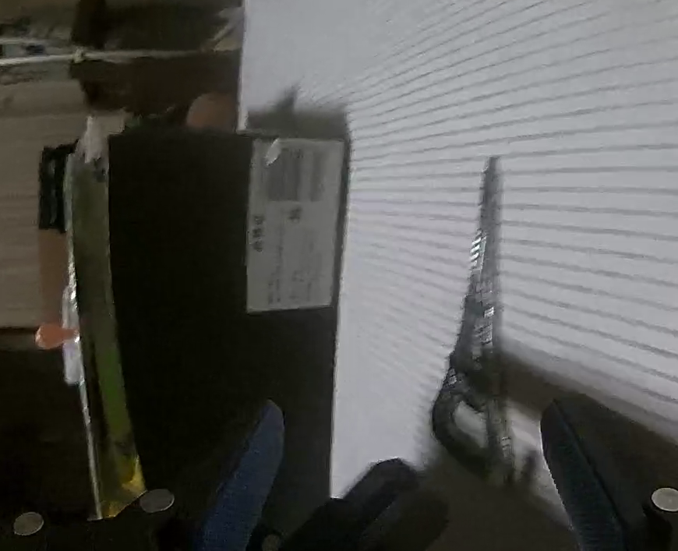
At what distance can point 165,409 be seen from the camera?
0.827 ft

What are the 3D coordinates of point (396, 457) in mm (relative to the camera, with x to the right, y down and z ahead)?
(24, 81, 203)

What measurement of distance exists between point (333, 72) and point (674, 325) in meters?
0.225

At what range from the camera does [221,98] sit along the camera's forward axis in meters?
0.971

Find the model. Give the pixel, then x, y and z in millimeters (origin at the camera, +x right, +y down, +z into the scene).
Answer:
[479,304], at (43, 9, 143)

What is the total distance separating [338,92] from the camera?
244 mm

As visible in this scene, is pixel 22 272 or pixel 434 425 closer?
pixel 434 425

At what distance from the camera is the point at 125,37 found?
4.297ft

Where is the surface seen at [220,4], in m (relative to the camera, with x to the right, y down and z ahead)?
(-0.385, -0.810, 1.260)

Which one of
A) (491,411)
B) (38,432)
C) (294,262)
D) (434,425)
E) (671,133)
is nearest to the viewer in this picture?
(671,133)

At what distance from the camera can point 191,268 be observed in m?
0.234

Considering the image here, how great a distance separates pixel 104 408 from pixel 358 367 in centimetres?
16.0

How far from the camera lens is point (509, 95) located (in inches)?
4.81

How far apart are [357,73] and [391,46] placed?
0.037 m

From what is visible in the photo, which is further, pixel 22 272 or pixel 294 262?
pixel 22 272

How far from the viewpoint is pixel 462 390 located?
154 mm

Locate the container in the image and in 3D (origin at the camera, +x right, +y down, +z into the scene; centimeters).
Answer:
(183, 265), at (-7.8, -0.5, 23.2)

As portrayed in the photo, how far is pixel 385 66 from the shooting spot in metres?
0.193

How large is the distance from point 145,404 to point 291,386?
87mm
